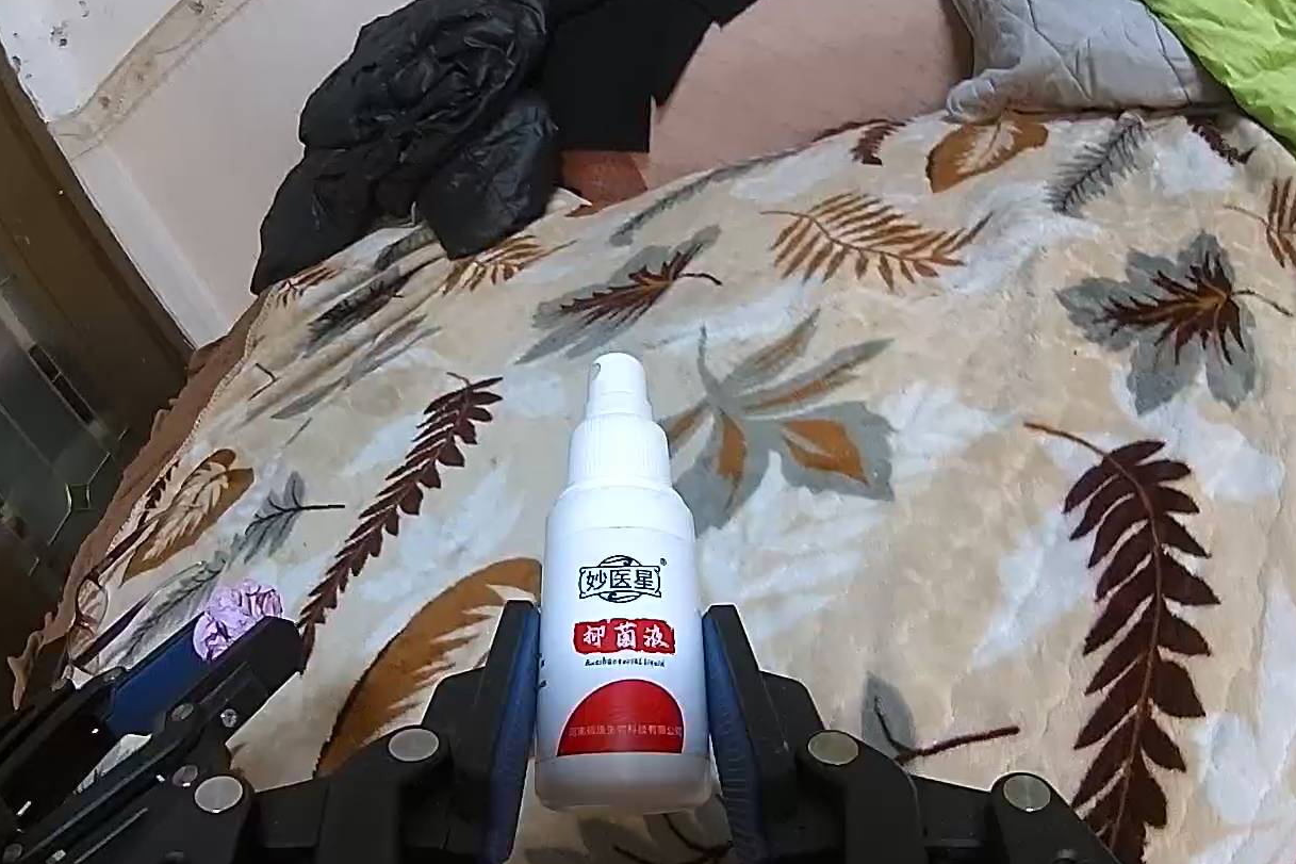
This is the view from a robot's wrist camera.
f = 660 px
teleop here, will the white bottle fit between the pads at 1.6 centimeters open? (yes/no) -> No
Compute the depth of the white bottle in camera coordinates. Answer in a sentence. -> It's 9.7 centimeters away.
